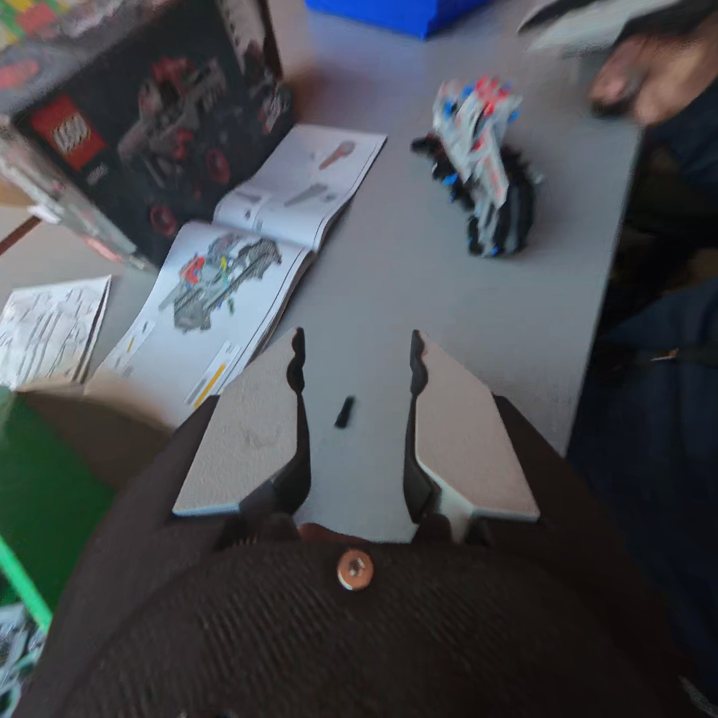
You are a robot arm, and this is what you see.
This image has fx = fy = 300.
Q: what is distance of the point at 279,314 to the camera
Report lengths in meters. Leave out the unit.
A: 0.264
Q: Tell me the distance from the viewpoint to the point at 72,709. Report lengths in meters. Leave out the unit.
A: 0.037
Q: How much distance separates the camera from the point at 638,84 (meters)? Leave out the unit.
A: 0.289
Q: Estimate how far from the lens the point at 62,324 is. Report lengths in meters. Leave out the unit.
A: 0.286
